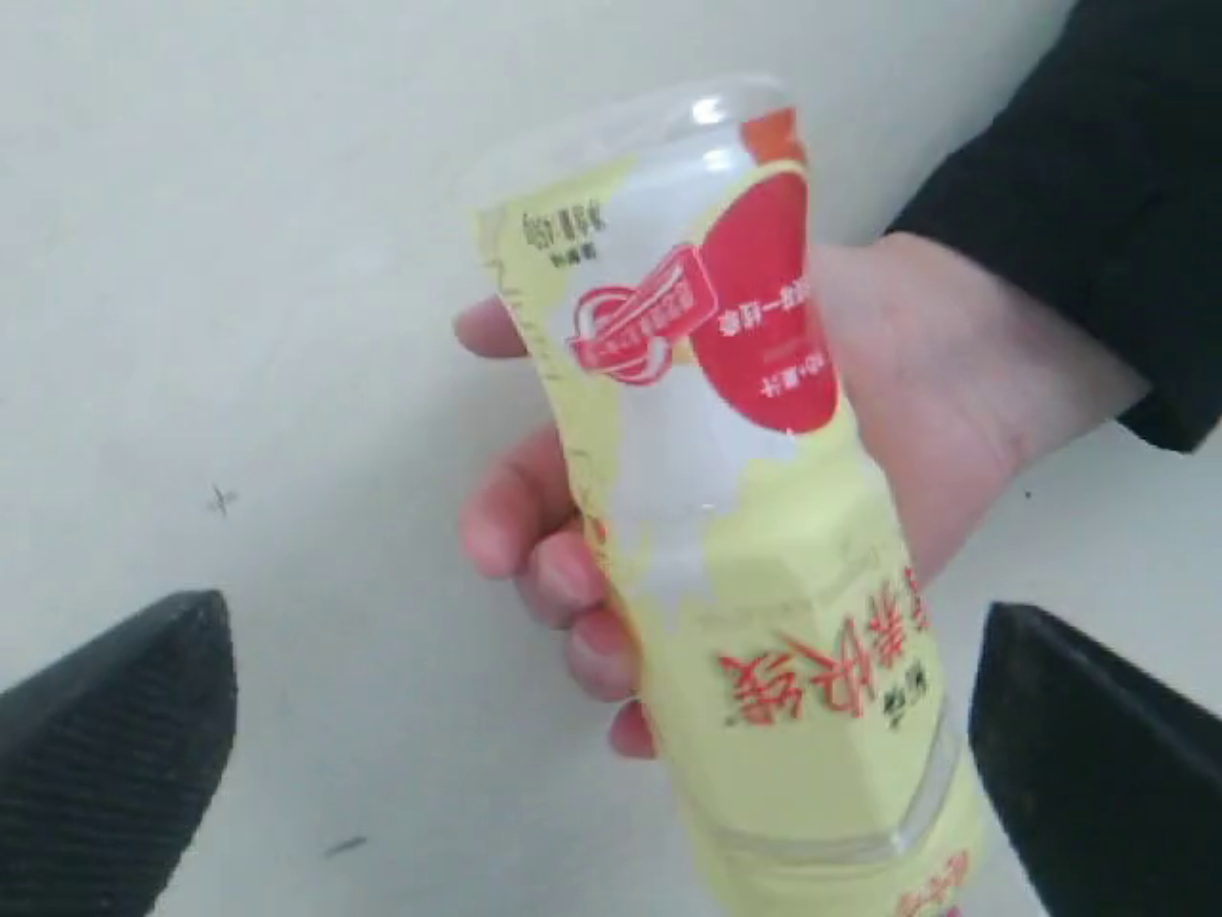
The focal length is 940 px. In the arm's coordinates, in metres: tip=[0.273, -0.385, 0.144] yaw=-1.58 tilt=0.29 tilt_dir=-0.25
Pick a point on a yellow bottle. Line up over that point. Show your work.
Yellow bottle: at (802, 652)
Where the gripper would land: (598, 578)
Gap right in the picture ≈ 0.026 m
Gap up in the picture ≈ -0.001 m
Picture right, in the arm's axes = (cos(yaw), sin(yaw)) = (cos(-1.58), sin(-1.58)) = (-0.009, -1.000)
Picture up, in the arm's axes = (-sin(yaw), cos(yaw)) = (1.000, -0.009)
Move = gap right * picture right + gap up * picture up = 0.026 * (-0.009, -1.000) + (-0.001) * (1.000, -0.009) = (-0.001, -0.026) m
Target = tip + move = (0.273, -0.385) + (-0.001, -0.026) = (0.272, -0.411) m
Length of the move = sqrt((-0.001)^2 + (-0.026)^2) = 0.026 m
Lined up before the move (within 0.02 m)? 0.026 >= 0.02, so no
